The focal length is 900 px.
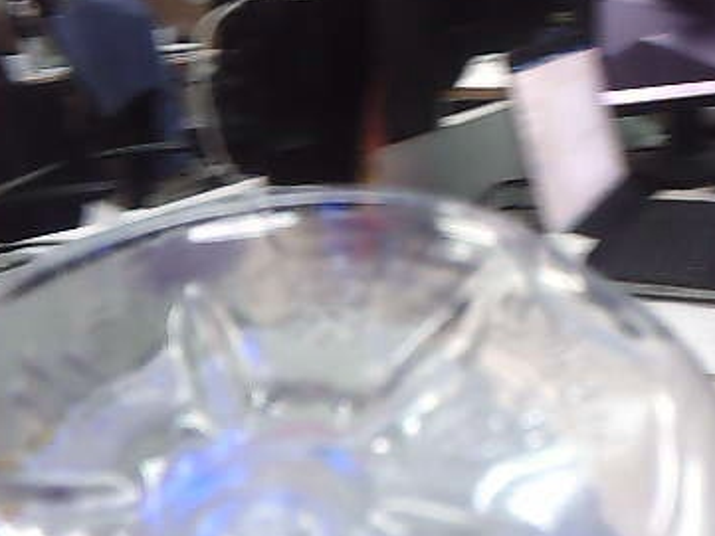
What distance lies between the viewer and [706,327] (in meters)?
0.804

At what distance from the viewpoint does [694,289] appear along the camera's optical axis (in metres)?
0.866

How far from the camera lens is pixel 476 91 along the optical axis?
136.2 cm

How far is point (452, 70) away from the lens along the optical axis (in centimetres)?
127.4

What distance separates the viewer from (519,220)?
111.3 cm

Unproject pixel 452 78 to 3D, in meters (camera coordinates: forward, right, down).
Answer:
(1.309, 0.140, -0.281)

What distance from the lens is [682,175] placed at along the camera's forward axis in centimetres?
131.5

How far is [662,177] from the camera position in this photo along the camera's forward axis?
4.353ft

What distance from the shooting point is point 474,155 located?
1099 millimetres

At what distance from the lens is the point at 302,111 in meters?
1.099

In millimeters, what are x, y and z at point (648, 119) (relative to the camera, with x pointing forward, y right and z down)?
(1570, 522, -267)

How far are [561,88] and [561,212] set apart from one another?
0.534ft

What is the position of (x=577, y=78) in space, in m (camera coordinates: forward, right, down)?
(1.083, 0.270, -0.235)
